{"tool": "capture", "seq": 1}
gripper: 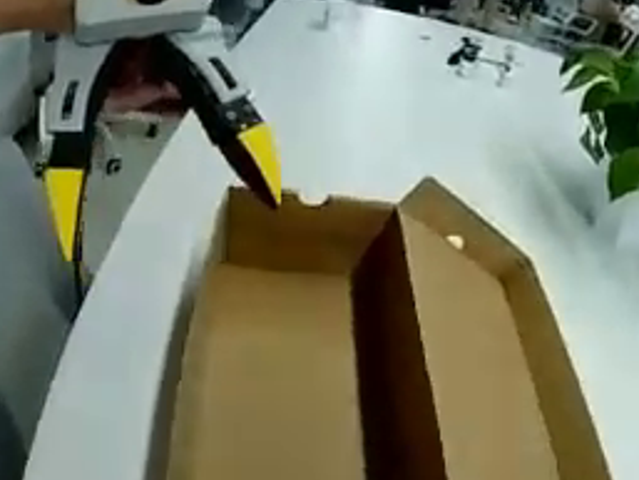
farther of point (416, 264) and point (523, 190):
point (523, 190)
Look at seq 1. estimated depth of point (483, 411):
13.2 inches
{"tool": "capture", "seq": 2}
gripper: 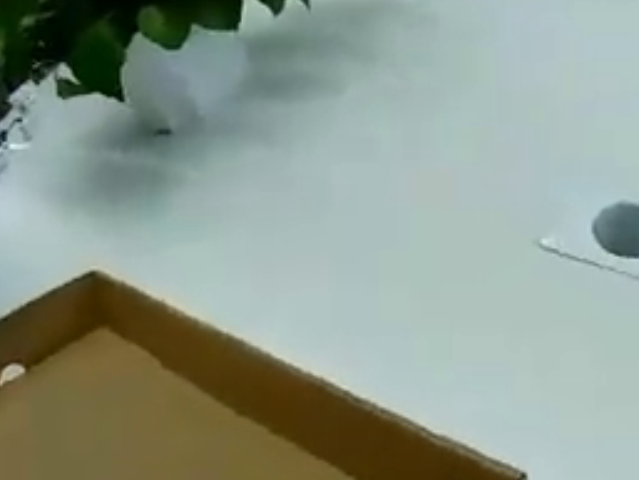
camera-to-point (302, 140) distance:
16.9 inches
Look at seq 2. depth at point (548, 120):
13.2 inches
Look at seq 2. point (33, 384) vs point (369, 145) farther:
point (369, 145)
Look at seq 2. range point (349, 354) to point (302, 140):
8.7 inches
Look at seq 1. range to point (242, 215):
18.6 inches
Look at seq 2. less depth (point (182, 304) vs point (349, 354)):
point (349, 354)
